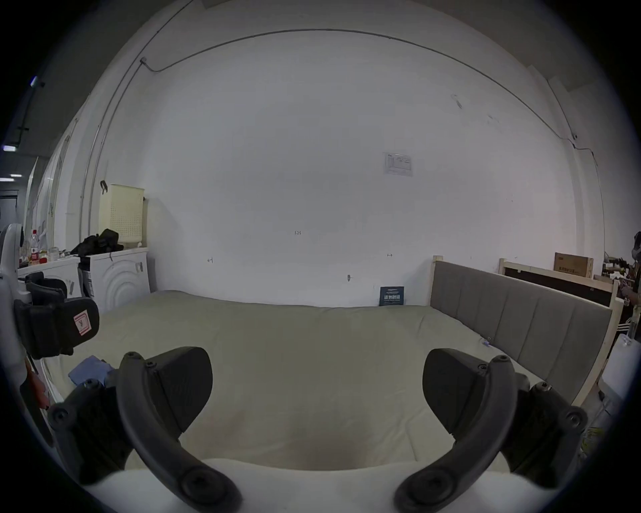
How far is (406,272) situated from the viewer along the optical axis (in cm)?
121.0

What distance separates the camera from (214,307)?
39.35 inches

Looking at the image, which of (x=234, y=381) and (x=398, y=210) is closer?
(x=234, y=381)

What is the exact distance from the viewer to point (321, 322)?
3.021ft

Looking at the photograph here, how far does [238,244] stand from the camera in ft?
3.90

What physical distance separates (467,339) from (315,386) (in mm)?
649

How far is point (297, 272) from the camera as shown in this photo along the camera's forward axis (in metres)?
1.21

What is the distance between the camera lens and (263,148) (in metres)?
1.12

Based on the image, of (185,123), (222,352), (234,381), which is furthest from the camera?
(185,123)

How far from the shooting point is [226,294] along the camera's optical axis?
1.22 metres

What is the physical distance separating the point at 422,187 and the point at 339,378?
1261mm

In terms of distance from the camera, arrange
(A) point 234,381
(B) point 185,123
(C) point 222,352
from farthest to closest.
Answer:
1. (B) point 185,123
2. (C) point 222,352
3. (A) point 234,381

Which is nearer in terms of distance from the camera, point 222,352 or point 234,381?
point 234,381

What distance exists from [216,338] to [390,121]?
1.69 meters

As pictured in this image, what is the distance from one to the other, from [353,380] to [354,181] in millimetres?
1093

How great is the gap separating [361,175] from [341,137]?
1.011 ft

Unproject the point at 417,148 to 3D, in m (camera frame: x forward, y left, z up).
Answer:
(1.123, -0.704, 0.793)

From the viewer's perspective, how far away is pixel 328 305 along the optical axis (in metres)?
1.22

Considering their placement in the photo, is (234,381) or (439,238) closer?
(234,381)

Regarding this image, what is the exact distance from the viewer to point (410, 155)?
1.13 metres

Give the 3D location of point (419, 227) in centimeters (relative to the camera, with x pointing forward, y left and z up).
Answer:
(118.2, -67.9, 20.1)

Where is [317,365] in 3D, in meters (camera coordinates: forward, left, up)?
(0.576, 0.011, -0.365)

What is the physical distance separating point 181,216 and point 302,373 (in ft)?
4.49
